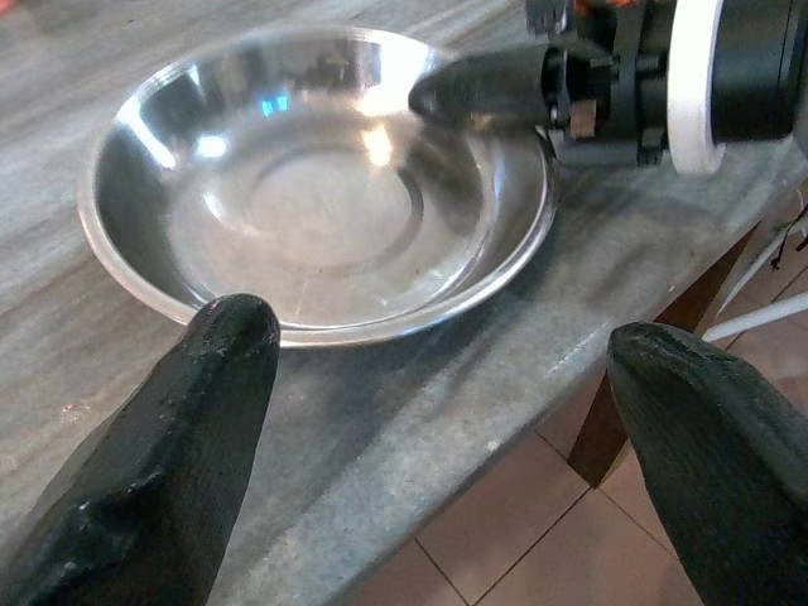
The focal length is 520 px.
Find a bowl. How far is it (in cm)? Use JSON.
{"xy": [270, 169], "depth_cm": 22.5}
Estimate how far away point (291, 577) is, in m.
0.131
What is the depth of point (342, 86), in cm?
23.3
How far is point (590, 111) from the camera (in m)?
0.164
